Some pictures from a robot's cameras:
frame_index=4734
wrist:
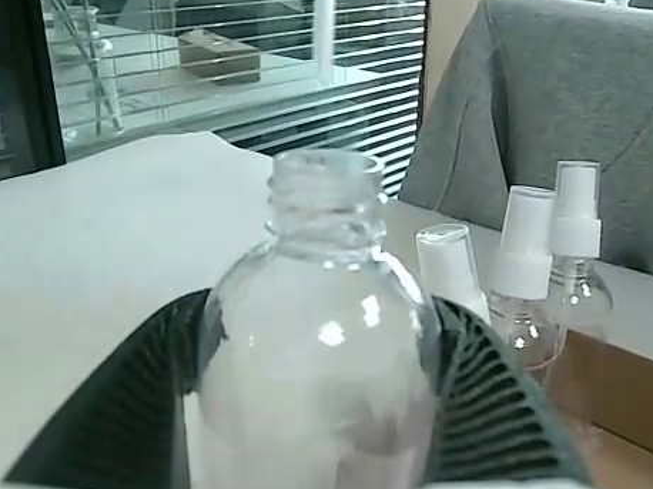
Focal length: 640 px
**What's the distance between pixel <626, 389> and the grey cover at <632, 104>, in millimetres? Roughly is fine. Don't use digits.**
two hundred twenty-nine millimetres

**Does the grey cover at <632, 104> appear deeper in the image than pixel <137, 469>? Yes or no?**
yes

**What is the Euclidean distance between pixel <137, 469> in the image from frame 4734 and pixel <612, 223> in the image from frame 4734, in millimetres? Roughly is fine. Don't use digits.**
five hundred four millimetres

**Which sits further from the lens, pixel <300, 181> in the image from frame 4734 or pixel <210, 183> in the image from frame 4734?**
pixel <210, 183> in the image from frame 4734

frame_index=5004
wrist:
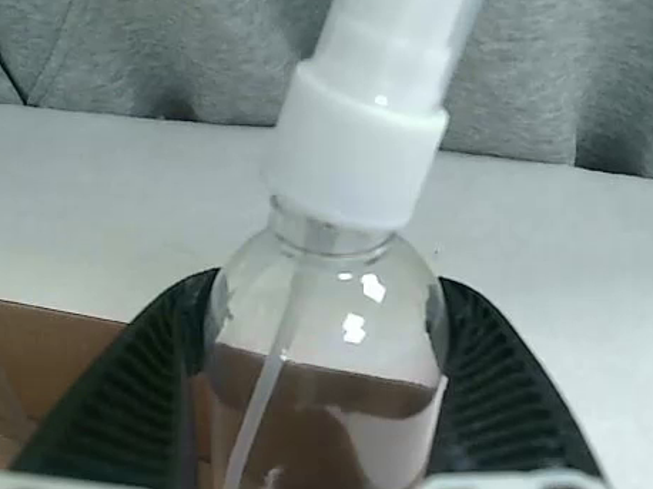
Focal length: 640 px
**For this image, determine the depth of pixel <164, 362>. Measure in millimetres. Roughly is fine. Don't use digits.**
one hundred nine millimetres

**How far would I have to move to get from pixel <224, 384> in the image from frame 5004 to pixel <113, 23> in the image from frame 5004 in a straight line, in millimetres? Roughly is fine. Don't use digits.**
two hundred eighty-six millimetres

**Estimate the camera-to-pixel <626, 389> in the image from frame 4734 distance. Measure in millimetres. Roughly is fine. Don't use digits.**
three hundred forty-one millimetres

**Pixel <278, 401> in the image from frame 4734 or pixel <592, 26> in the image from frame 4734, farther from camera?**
pixel <592, 26> in the image from frame 4734

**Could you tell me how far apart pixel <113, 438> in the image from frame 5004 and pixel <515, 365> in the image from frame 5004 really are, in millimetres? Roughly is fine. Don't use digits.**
sixty-one millimetres

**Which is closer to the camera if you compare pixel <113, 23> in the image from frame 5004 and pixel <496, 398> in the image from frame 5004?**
pixel <496, 398> in the image from frame 5004

